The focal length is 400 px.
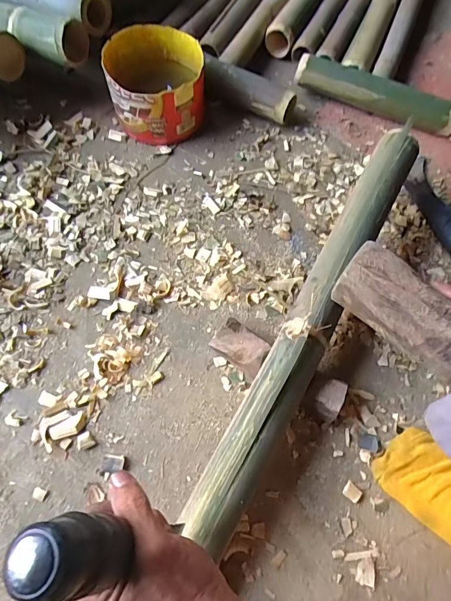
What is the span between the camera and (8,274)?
0.527m

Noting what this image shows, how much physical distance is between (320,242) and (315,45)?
474 millimetres

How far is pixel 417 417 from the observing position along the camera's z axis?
47.3 centimetres

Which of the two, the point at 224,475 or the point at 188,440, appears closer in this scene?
the point at 224,475

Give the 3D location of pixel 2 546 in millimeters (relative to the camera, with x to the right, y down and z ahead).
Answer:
(-224, 247, 400)

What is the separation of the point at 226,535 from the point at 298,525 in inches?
3.73

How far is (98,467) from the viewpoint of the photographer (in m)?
0.435

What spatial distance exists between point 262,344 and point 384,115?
456 millimetres

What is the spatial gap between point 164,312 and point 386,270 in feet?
0.915

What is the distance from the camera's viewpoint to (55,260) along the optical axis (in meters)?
0.539

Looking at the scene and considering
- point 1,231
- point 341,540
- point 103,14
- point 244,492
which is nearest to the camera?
point 244,492

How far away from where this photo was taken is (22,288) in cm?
50.9

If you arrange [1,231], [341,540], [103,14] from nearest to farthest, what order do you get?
1. [341,540]
2. [1,231]
3. [103,14]

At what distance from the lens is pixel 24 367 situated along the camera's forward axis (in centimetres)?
47.5

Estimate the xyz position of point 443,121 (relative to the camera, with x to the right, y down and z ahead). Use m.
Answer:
(0.334, -0.275, 0.613)

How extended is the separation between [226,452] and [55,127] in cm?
56.2

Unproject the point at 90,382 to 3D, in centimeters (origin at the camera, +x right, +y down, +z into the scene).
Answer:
(-16.0, 9.7, 47.3)

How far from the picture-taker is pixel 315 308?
0.422m

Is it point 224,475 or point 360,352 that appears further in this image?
point 360,352

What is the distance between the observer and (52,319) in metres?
0.504

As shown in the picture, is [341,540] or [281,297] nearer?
[341,540]

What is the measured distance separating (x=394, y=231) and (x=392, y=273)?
246 mm

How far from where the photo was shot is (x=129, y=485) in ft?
0.853
